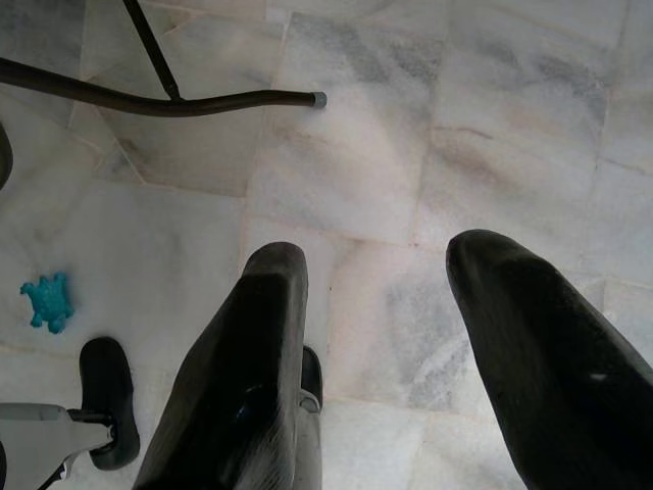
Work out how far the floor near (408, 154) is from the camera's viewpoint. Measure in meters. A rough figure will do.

0.68 m

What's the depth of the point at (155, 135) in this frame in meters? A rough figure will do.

0.68 m

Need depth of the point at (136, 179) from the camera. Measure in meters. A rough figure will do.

0.67 m

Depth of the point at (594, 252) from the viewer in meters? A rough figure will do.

0.68 m

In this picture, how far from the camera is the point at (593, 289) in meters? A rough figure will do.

0.68 m

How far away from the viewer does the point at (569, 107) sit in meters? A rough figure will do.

0.70 m

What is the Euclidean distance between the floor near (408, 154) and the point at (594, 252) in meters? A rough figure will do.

0.34 m

